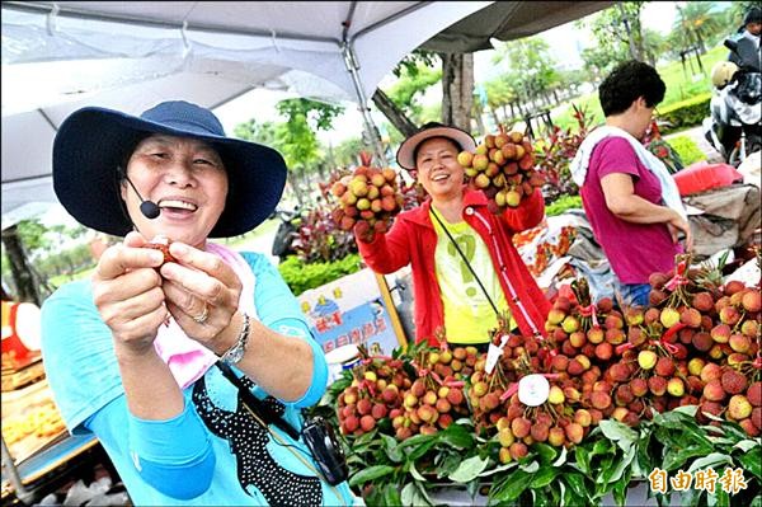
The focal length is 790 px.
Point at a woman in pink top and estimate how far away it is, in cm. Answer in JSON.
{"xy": [630, 183], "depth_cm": 238.9}
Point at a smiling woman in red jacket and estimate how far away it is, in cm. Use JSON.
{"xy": [459, 248], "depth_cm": 258.2}
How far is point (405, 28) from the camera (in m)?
1.99
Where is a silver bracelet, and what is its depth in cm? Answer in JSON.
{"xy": [238, 344], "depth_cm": 123.5}
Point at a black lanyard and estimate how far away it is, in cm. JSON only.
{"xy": [465, 261], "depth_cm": 256.9}
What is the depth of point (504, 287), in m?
2.55
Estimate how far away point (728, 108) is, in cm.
240.3
